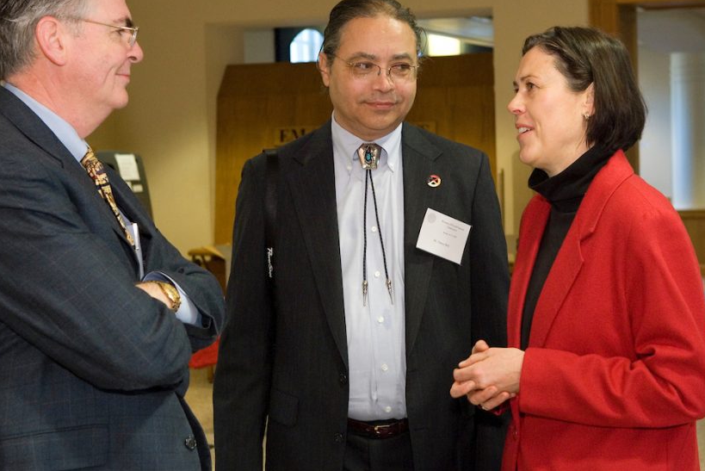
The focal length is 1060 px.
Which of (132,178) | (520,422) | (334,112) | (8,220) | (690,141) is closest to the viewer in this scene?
(8,220)

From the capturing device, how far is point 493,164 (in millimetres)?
8339

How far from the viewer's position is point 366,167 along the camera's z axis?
2.51m

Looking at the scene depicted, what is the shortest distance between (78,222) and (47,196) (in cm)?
6

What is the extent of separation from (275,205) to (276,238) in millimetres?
80

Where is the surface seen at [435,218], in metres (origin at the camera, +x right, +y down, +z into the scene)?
(0.19, -0.04, 2.43)

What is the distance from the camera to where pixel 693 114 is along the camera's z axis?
15.1 m

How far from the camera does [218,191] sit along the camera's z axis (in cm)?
894

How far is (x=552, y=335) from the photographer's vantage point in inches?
79.7

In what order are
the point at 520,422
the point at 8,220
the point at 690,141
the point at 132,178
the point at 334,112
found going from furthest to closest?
the point at 690,141 > the point at 132,178 > the point at 334,112 > the point at 520,422 > the point at 8,220

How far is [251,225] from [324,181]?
0.65 ft

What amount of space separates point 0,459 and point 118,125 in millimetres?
7661

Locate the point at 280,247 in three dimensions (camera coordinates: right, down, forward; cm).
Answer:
(-17, 3, 247)

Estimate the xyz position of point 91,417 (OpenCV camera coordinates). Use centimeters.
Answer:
(-42, 30, 172)

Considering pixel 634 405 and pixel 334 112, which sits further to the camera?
pixel 334 112

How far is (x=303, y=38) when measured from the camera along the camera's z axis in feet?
41.7

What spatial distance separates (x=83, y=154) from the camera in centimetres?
185

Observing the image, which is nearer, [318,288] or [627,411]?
[627,411]

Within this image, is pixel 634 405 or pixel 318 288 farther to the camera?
pixel 318 288

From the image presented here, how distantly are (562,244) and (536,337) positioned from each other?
7.3 inches

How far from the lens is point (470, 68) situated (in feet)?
28.4

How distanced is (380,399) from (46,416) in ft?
2.93

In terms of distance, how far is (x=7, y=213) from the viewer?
5.34 feet
